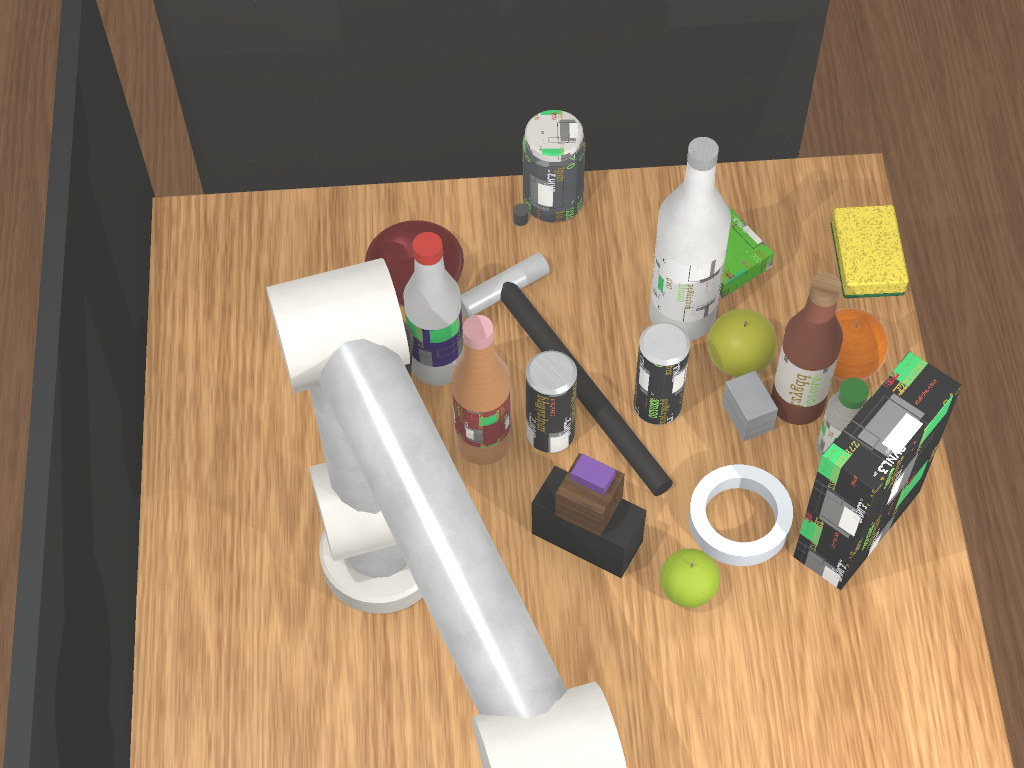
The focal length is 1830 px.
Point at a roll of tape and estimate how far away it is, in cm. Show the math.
Location: (752, 483)
Endpoints: (690, 505), (790, 525)
Span in the image = √((790 − 690)² + (525 − 505)²) = 102 px
True span ≈ 10.6 cm
Distance from the camera = focal length × true span ÷ span in the image = 1830 × 10.6 ÷ 102 = 190.2 cm
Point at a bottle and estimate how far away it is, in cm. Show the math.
Location: (809, 354)
Endpoints: (783, 342), (838, 354)
Span in the image = √((838 − 783)² + (354 − 342)²) = 56 px
True span ≈ 5.7 cm
Distance from the camera = focal length × true span ÷ span in the image = 1830 × 5.7 ÷ 56 = 186.3 cm
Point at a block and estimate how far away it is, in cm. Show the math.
Location: (749, 405)
Endpoints: (734, 378), (764, 432)
Span in the image = √((764 − 734)² + (432 − 378)²) = 62 px
True span ≈ 6.7 cm
Distance from the camera = focal length × true span ÷ span in the image = 1830 × 6.7 ÷ 62 = 197.8 cm
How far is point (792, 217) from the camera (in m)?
2.15
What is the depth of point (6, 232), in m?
3.31
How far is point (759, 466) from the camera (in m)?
1.98
